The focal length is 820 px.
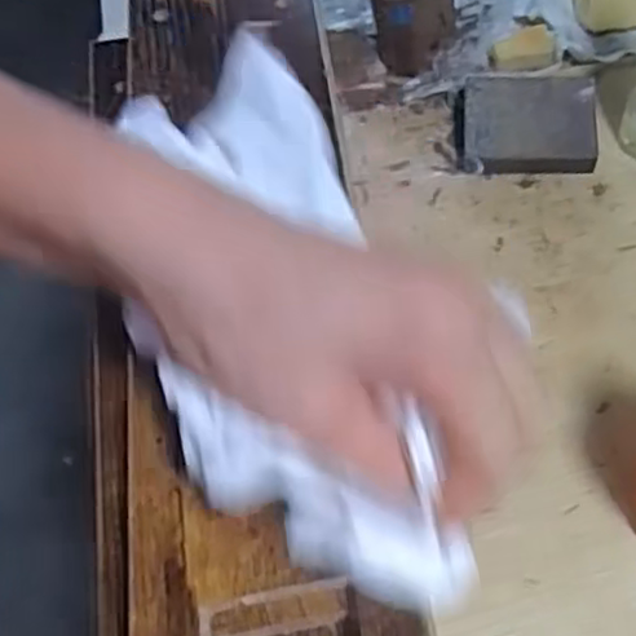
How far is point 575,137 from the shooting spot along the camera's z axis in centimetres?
58.3

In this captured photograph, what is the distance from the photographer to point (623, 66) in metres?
0.65

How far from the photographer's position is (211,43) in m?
0.38

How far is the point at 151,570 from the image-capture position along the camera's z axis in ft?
0.83

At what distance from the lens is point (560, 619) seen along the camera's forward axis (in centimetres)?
43.1

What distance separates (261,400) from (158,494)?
2.48 inches

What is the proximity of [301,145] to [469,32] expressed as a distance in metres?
0.46

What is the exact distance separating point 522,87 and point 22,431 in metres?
1.23

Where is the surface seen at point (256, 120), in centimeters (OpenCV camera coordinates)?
(-1.9, -6.7, 28.7)

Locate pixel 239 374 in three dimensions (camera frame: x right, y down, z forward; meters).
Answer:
(-0.020, 0.016, 0.228)

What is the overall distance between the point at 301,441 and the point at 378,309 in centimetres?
4.3

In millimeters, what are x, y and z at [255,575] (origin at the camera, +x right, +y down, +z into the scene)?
(-18, 78, 249)

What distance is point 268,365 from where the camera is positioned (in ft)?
0.73

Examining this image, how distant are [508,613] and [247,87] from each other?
1.021 feet

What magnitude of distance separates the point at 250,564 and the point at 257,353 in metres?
0.07

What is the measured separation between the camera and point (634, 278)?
0.54 metres

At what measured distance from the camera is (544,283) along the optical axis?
0.55 metres

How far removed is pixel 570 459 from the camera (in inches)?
18.66
